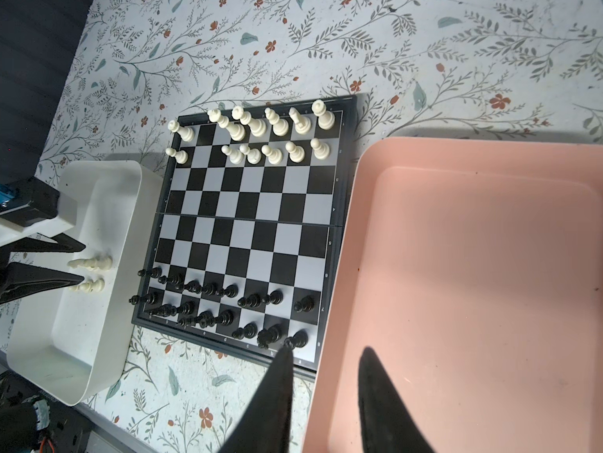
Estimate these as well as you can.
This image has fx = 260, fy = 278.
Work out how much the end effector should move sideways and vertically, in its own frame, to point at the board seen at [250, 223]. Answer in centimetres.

Go 7.7 cm to the left and 4.8 cm down.

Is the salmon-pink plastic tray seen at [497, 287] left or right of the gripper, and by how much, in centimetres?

Best guess: 13.4 cm to the right.

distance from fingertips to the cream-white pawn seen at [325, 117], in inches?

8.4 in from the fingertips.

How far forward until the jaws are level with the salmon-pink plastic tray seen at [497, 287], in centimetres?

About 9.4 cm, forward only.

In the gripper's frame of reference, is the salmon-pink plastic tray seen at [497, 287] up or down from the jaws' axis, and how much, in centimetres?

Go 5.3 cm down.

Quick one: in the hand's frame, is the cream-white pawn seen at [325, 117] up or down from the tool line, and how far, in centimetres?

The gripper should go 4.8 cm up.

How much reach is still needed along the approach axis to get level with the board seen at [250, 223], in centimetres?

18.1 cm.

